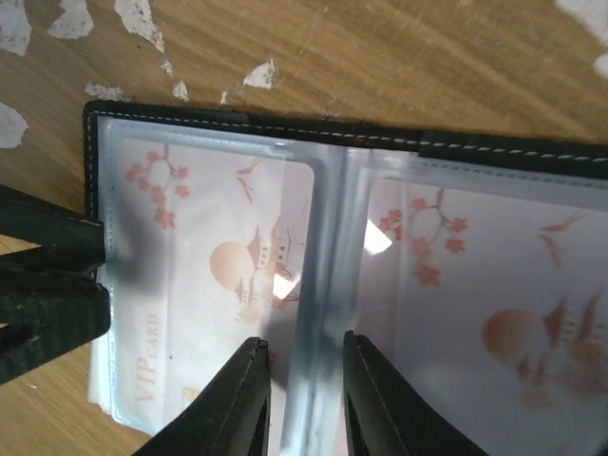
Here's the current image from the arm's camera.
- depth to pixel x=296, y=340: 98 millimetres.
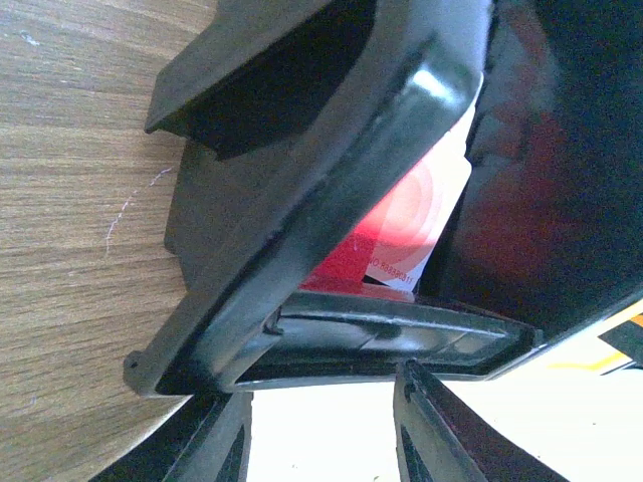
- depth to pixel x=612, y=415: 343 millimetres.
